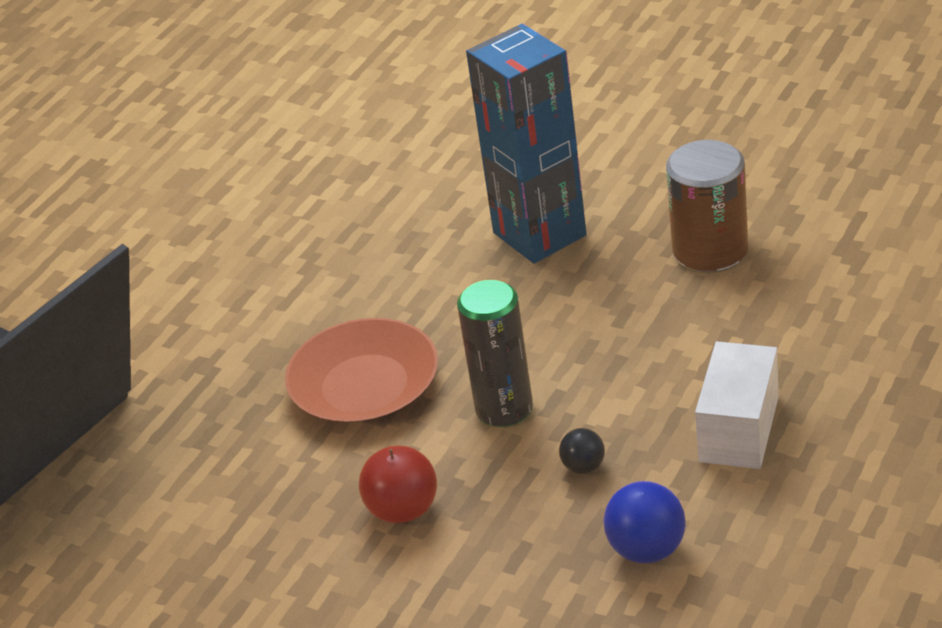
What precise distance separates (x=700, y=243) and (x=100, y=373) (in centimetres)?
57.5

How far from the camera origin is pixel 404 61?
86.55 inches

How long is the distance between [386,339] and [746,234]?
362 millimetres

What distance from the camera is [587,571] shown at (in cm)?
155.9

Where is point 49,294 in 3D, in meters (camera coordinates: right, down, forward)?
(-0.431, -0.020, 1.941)

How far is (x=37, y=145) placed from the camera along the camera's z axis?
216.0 cm

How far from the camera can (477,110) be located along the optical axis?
1824 mm

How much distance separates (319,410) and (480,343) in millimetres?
183

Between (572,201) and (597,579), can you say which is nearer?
(597,579)

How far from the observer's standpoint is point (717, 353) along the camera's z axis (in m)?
1.66

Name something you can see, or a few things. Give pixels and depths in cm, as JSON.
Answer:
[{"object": "block", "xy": [737, 404], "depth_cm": 160.3}, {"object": "plate", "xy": [361, 369], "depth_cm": 178.3}]

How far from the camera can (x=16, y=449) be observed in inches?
65.89

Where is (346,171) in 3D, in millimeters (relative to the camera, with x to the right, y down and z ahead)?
(-134, -153, 2042)

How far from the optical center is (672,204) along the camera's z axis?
1.81m

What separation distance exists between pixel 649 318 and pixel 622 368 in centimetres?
7.4

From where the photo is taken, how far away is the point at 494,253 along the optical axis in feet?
6.24

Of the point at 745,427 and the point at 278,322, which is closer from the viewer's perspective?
the point at 745,427

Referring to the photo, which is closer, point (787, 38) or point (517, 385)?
point (517, 385)
